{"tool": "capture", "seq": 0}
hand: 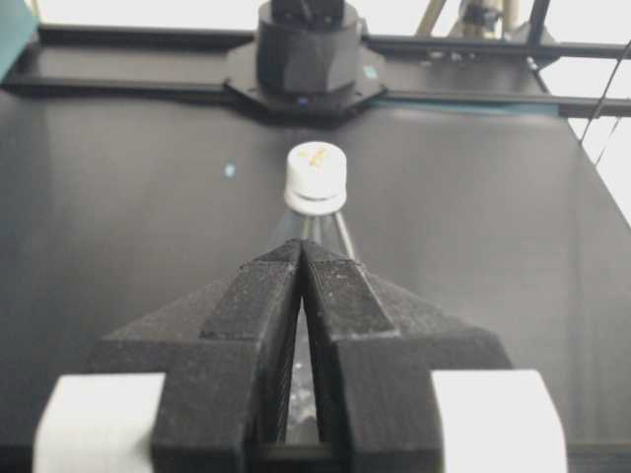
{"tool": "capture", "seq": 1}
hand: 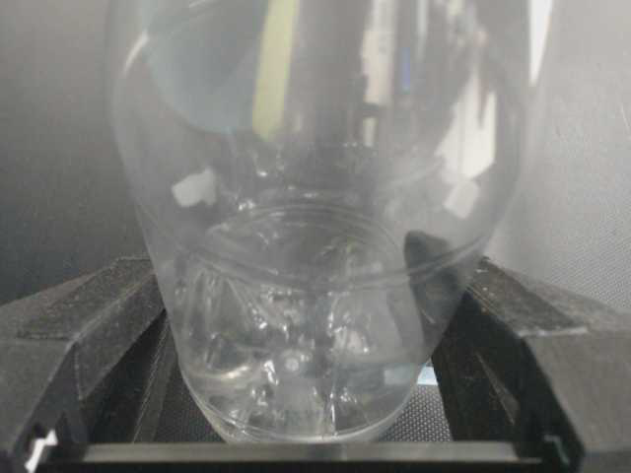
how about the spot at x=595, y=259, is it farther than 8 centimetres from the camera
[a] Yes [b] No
[a] Yes
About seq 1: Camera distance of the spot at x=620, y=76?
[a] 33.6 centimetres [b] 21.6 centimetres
[b] 21.6 centimetres
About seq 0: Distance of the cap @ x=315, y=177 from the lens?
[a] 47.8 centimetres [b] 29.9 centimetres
[b] 29.9 centimetres
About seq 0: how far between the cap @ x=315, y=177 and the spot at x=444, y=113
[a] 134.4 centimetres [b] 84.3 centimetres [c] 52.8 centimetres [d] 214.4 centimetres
[c] 52.8 centimetres
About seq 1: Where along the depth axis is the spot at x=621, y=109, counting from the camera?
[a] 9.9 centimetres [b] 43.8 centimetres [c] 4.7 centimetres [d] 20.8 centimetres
[d] 20.8 centimetres
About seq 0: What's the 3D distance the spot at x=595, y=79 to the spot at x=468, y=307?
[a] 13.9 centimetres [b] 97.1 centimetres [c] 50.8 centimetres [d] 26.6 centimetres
[c] 50.8 centimetres
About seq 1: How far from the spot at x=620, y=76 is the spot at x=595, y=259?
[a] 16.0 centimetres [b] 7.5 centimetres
[b] 7.5 centimetres
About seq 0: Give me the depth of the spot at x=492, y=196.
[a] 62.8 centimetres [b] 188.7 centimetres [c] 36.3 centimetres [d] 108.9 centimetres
[a] 62.8 centimetres
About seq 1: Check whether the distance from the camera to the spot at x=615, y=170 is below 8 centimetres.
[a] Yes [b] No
[b] No
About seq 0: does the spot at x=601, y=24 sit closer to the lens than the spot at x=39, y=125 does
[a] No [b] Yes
[a] No
